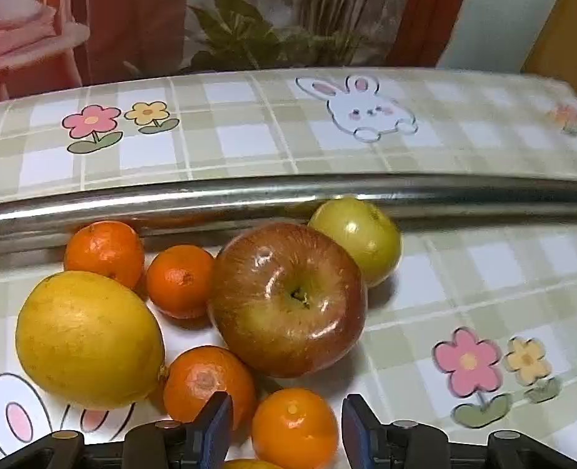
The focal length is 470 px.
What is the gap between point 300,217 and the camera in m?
0.245

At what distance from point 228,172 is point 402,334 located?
141 mm

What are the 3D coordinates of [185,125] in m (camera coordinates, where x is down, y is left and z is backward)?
(-0.076, 0.069, -0.310)

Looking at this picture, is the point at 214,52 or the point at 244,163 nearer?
the point at 244,163

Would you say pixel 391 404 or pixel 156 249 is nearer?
pixel 391 404

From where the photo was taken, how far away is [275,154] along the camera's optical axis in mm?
302

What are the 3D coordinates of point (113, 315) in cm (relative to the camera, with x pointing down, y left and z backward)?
(2.9, 6.5, -16.2)

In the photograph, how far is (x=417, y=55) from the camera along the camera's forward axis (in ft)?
2.090

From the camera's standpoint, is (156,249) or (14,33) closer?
(156,249)

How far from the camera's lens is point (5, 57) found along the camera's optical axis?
0.429 meters

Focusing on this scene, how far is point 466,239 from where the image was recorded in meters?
0.282

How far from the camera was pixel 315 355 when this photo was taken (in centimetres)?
17.1

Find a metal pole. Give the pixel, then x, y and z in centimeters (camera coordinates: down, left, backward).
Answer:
(231, 204), at (-1.6, 2.9, -23.6)

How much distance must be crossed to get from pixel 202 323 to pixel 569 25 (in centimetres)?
53.7

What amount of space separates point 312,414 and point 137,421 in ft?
0.260

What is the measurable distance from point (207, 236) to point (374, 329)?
10.1 centimetres

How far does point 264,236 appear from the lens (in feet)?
0.590

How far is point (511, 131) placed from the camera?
381mm
